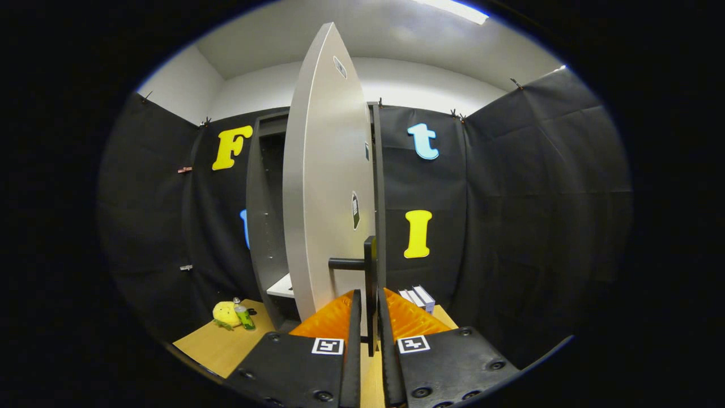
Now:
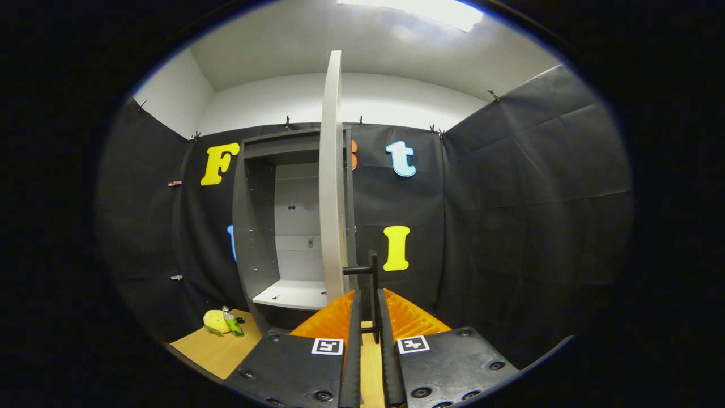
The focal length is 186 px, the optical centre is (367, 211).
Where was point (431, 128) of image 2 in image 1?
[453, 112]
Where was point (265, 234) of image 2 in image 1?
[282, 218]
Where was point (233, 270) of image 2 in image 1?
[246, 258]
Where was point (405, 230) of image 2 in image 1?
[427, 215]
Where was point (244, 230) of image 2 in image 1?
[259, 215]
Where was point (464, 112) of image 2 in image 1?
[485, 99]
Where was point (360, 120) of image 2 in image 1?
[380, 101]
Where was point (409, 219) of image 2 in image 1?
[431, 204]
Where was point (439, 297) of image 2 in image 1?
[458, 287]
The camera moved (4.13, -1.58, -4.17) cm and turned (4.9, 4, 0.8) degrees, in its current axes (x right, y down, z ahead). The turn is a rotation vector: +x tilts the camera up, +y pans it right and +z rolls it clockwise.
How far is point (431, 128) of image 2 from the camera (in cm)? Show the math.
In image 1: (453, 112)
Lens distortion: too large to triangulate
Depth ~ 113.8 cm
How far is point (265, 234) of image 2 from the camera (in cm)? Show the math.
In image 1: (282, 218)
Lens distortion: too large to triangulate
Depth ~ 68.0 cm
